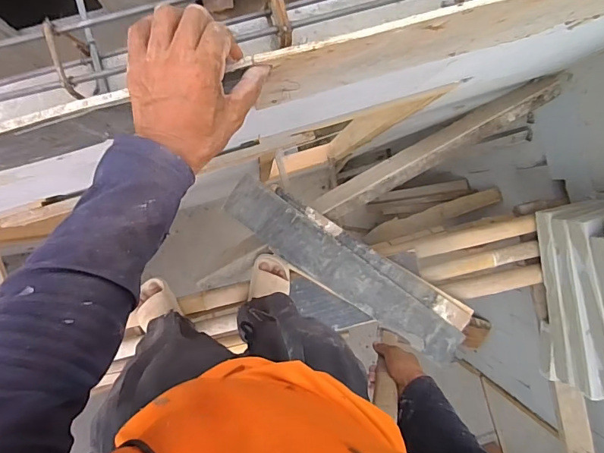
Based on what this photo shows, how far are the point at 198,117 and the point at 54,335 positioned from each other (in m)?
0.20

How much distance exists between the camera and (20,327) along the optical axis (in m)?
0.28

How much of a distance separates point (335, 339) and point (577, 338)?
43.97 inches

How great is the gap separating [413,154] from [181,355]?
1.03 m

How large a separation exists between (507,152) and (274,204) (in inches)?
45.95

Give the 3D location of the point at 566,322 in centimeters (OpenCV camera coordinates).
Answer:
(87.1, 32.0, 139.6)

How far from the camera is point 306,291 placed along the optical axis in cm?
140.2

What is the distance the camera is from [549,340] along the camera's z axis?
4.888 feet

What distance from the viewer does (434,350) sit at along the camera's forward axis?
1.45 meters

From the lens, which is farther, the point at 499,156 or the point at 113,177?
the point at 499,156

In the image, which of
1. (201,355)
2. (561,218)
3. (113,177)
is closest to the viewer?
(113,177)

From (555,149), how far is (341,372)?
1.44 metres

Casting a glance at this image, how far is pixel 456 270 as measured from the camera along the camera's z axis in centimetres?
150.8

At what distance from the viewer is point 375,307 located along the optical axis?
55.45 inches

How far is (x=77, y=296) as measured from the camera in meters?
0.30

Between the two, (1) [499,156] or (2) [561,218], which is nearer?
(2) [561,218]

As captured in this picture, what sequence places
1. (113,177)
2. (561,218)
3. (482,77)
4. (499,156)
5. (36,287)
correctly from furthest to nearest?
(499,156)
(561,218)
(482,77)
(113,177)
(36,287)

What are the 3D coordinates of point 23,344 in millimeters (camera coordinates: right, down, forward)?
(-181, 77, 276)

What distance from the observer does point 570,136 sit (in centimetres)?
150.7

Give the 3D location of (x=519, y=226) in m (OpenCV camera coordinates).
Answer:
(0.758, 0.003, 1.498)

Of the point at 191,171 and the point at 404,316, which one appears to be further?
the point at 404,316

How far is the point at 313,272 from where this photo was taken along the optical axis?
137.2cm

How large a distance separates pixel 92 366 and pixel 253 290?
41.86 inches
